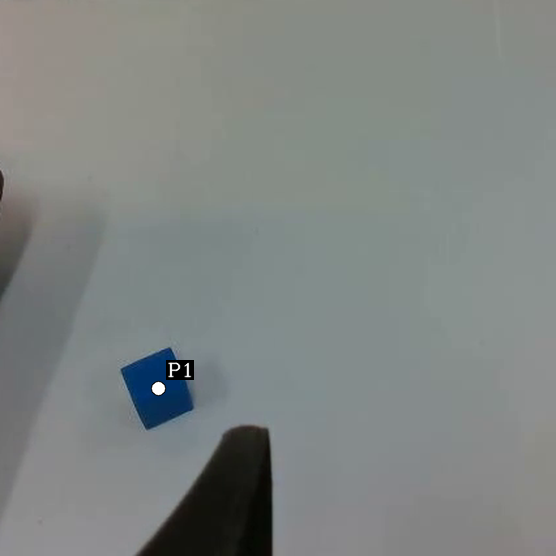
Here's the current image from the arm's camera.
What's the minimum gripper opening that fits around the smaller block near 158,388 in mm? roughly 30 mm
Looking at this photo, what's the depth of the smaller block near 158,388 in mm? roughly 425 mm
